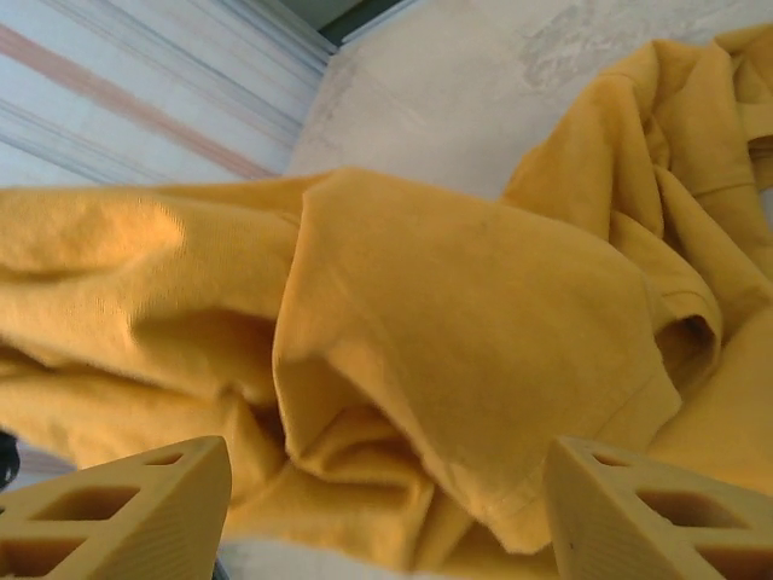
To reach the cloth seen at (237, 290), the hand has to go left.
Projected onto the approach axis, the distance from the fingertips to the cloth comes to 2.9 centimetres.
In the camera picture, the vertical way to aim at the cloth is up.
